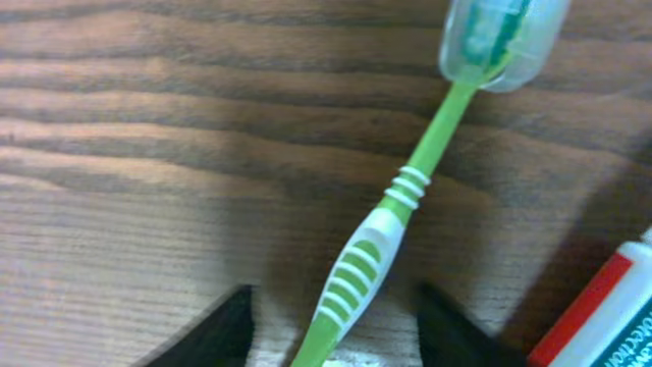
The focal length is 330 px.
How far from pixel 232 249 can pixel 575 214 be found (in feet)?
0.319

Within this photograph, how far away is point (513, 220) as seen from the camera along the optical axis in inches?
3.55

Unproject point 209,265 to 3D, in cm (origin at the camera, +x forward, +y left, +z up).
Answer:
(10.3, 3.7, -2.6)

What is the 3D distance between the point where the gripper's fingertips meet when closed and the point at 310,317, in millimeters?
10

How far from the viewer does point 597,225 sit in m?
0.088

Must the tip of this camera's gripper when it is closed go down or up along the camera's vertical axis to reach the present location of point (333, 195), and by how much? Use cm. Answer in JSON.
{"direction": "up", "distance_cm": 3.1}

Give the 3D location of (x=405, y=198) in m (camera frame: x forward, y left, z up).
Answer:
(0.088, -0.021, -0.004)

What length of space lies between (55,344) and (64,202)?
0.169ft

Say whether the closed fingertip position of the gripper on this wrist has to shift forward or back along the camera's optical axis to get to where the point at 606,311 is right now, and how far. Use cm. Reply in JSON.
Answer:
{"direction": "back", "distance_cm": 1.8}

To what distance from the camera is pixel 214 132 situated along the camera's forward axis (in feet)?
0.321

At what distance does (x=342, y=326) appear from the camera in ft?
0.299

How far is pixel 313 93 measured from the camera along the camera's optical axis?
0.092 metres

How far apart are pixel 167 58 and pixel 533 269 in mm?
121

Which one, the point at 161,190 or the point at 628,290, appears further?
the point at 161,190

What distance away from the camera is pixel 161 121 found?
100 mm

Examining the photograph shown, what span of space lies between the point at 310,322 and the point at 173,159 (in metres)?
0.065

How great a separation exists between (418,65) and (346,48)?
2.0 centimetres

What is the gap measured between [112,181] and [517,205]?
0.121m

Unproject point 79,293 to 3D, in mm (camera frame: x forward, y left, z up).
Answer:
(111, 84, -37)

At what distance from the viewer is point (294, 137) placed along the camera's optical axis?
0.095 meters

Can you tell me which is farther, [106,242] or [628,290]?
[106,242]

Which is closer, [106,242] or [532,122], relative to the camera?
[532,122]

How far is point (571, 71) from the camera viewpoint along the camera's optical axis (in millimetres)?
84

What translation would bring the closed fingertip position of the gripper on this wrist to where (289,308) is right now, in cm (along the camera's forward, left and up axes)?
(0.6, 1.1, -0.5)

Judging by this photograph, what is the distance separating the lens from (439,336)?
7.1 cm
